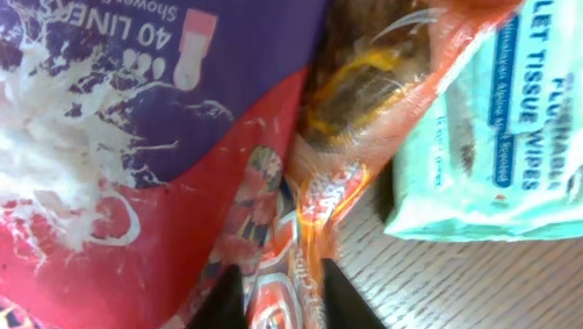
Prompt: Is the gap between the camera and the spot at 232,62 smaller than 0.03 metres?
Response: no

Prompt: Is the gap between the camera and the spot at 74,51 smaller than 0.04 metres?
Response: no

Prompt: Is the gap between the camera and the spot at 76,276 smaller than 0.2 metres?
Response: yes

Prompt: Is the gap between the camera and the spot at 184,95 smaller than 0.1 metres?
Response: yes

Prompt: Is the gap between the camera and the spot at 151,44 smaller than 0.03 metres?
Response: no

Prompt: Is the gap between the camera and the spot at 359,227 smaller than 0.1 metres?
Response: no

